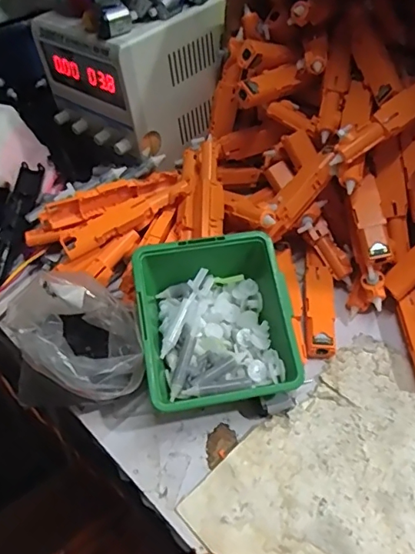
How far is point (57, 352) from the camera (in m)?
0.327
